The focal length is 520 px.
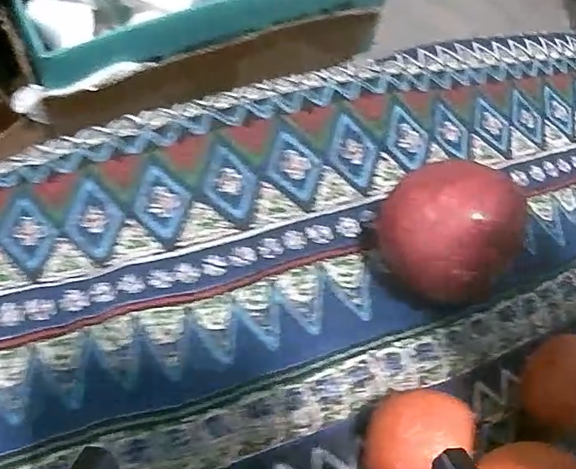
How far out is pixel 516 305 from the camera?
10.32 inches

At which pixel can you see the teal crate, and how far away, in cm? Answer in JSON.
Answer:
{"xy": [224, 18], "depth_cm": 41.3}

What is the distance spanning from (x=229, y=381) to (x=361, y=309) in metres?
0.074

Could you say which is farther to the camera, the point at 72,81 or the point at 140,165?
the point at 72,81

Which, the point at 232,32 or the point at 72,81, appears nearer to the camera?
the point at 72,81

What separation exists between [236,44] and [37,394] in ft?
1.144

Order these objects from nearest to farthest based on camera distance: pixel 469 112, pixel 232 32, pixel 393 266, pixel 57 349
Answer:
pixel 57 349 < pixel 393 266 < pixel 469 112 < pixel 232 32

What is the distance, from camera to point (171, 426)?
0.201 meters

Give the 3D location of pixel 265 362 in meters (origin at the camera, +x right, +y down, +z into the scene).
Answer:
(-0.010, 0.057, 0.226)

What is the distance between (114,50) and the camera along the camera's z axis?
1.246ft

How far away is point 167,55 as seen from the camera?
41.2cm

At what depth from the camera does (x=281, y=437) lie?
0.208m

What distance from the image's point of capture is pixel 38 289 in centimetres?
21.8

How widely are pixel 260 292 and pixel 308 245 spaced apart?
0.121 feet

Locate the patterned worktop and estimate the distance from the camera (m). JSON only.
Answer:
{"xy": [190, 289], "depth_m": 0.241}

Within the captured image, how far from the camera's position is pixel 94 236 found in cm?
24.2

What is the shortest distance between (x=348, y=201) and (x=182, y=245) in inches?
3.63

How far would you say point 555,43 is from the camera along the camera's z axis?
364 mm

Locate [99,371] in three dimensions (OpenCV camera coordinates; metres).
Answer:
(-0.080, 0.056, 0.202)

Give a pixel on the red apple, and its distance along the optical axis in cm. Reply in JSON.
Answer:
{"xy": [450, 231], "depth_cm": 21.6}
